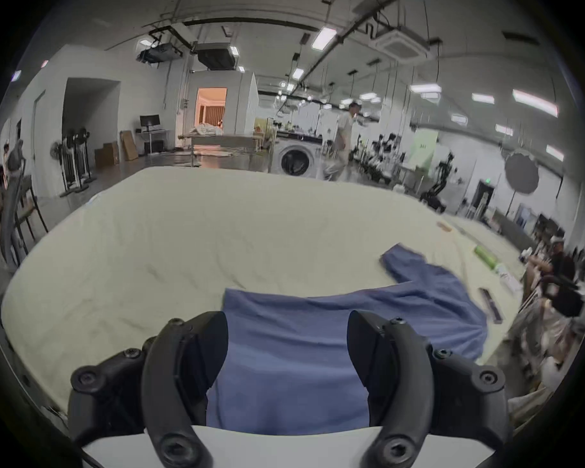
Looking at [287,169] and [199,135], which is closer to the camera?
[199,135]

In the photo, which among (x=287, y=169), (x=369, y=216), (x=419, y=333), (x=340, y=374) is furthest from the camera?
(x=287, y=169)

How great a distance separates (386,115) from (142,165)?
8.419 meters

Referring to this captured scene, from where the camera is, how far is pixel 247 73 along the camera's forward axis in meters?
4.766

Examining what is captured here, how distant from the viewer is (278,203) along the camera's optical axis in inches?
25.54

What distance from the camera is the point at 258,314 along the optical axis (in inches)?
9.95

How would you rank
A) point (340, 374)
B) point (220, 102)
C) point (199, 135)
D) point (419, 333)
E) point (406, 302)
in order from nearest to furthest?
point (340, 374) < point (419, 333) < point (406, 302) < point (199, 135) < point (220, 102)

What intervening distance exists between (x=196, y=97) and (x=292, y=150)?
19.604ft

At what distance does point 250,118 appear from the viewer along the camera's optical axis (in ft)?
20.544

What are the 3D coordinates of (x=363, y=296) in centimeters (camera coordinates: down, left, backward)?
(12.1, -13.8, -32.1)

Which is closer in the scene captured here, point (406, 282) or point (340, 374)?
point (340, 374)

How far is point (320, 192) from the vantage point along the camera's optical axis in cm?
86.5

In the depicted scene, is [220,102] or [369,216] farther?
[220,102]

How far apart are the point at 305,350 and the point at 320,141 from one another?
89.31 inches

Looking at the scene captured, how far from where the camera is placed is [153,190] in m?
0.581

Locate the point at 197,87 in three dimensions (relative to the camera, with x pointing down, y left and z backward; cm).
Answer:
(-537.9, 344.7, -459.0)

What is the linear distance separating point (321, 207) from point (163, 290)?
23.03 inches

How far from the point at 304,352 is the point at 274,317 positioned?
0.222ft

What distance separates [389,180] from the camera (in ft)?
15.437

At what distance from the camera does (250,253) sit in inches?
15.21

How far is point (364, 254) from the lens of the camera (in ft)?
1.510

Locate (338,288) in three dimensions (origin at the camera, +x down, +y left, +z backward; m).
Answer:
(0.108, -0.092, -0.343)

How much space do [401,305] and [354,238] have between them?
252 mm
